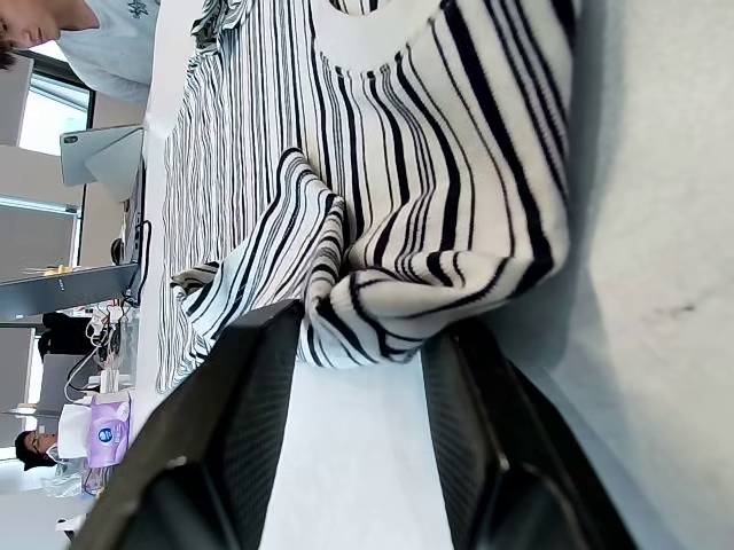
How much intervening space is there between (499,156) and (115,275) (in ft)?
2.600

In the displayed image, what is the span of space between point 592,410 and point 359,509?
85 mm

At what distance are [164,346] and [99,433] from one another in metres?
0.408

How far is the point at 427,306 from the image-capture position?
71 millimetres

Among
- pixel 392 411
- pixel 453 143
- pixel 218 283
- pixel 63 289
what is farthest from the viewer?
pixel 63 289

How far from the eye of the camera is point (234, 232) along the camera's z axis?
0.236 metres

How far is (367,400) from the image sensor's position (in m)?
0.120

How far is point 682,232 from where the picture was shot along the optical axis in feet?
0.209

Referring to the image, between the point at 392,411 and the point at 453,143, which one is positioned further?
the point at 392,411

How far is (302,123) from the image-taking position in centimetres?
16.9

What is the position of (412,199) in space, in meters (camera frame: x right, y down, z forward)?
(0.012, -0.026, 0.097)

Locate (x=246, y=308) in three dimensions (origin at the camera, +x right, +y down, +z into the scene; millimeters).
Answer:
(-62, 7, 174)

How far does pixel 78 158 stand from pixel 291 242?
99.6 cm

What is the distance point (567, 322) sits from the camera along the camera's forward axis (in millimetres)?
73

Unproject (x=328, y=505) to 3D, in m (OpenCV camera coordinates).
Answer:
(-0.016, 0.081, 0.133)

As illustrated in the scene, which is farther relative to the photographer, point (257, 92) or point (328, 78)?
point (257, 92)

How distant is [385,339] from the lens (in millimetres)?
77

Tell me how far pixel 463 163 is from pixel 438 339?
0.041 metres

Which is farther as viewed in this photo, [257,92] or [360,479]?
[257,92]

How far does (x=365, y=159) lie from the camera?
0.119 meters

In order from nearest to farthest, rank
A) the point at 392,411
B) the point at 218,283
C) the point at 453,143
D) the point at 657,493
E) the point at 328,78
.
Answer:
the point at 657,493 < the point at 453,143 < the point at 392,411 < the point at 328,78 < the point at 218,283

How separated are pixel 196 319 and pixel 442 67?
0.184 m

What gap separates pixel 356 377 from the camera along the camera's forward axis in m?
0.126
